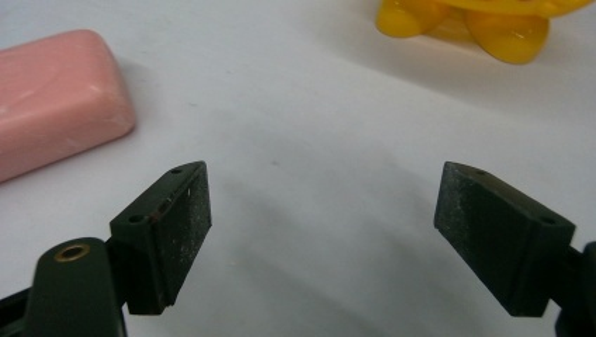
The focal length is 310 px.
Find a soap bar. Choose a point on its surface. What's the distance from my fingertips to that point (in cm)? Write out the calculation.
Where the fingertips would meet: pixel (321, 186), depth ~ 11.2 cm
Soap bar: pixel (55, 96), depth ~ 12.0 cm
Forward = object depth - fingertip depth = 12.0 - 11.2 = 0.8 cm
Right of the fingertips ~ -10.4 cm
Down from the fingertips ~ -3.5 cm
Total distance = sqrt(forward**2 + right**2 + down**2) = sqrt(0.8**2 + (-10.4)**2 + (-3.5)**2) = 11.0 cm
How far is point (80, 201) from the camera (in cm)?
12.6
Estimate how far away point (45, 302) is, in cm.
4.7
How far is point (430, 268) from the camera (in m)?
0.109
